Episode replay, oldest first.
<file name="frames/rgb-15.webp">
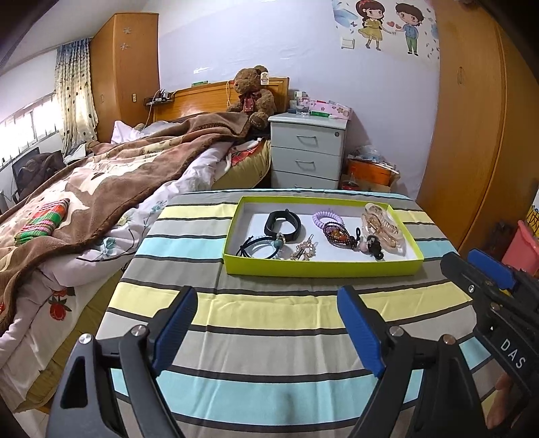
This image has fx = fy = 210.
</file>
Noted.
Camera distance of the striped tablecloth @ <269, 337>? Maybe 7.7 inches.
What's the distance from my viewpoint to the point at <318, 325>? 8.1 inches, roughly.
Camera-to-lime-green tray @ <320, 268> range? Estimated at 9.5 inches.
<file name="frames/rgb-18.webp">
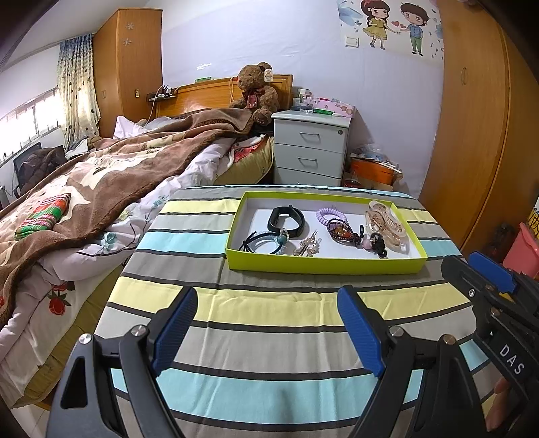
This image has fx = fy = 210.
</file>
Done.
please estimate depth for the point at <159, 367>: Depth: 2.2 inches.
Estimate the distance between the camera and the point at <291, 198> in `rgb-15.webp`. The point at <291, 198> in `rgb-15.webp` sits about 14.0 inches away.
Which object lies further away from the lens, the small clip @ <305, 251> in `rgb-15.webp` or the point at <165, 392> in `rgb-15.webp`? The farther one is the small clip @ <305, 251> in `rgb-15.webp`.
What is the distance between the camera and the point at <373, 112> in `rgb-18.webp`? 43.1 inches.
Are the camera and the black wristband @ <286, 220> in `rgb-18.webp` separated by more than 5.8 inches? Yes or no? yes
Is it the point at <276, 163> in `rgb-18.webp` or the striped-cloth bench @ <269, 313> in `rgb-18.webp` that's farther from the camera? The point at <276, 163> in `rgb-18.webp` sits farther back.
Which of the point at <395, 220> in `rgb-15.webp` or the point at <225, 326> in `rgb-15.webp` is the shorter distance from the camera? That would be the point at <225, 326> in `rgb-15.webp`.
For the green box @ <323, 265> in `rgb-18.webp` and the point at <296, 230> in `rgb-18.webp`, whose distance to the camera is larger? The point at <296, 230> in `rgb-18.webp` is further.
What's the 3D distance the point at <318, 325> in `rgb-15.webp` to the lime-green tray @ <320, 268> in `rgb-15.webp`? Around 2.7 inches.
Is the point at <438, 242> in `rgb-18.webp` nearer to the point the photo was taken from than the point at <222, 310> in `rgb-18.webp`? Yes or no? no
